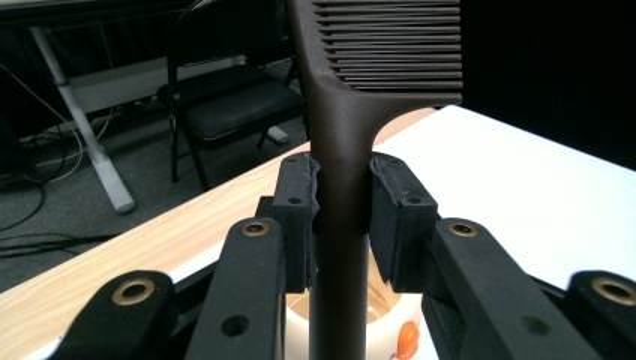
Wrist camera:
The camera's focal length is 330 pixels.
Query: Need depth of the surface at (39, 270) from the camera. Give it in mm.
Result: 1045
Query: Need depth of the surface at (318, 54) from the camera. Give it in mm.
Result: 100
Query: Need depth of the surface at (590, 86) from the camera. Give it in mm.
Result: 875
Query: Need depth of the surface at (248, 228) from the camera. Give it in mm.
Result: 74
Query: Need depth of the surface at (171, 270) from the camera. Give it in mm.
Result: 321
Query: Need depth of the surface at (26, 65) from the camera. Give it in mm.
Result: 1346
